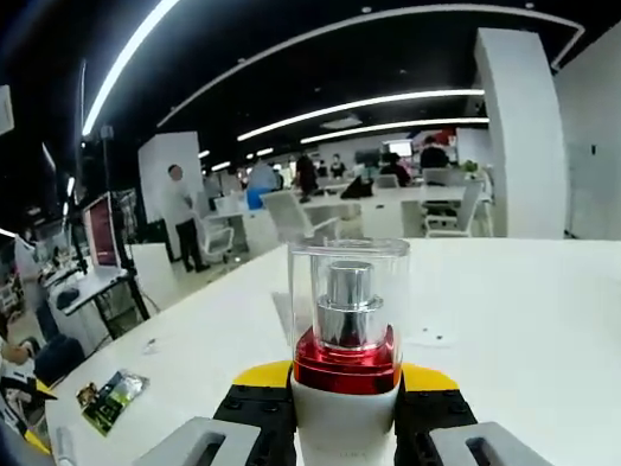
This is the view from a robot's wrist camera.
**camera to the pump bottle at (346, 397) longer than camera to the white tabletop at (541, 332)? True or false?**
false

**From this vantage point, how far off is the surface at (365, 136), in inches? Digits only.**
186.7

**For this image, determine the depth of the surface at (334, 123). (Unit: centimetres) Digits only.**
476.9

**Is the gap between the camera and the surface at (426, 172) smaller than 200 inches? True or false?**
true

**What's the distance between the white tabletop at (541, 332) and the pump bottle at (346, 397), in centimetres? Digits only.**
42.0

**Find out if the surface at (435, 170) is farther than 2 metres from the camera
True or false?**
true

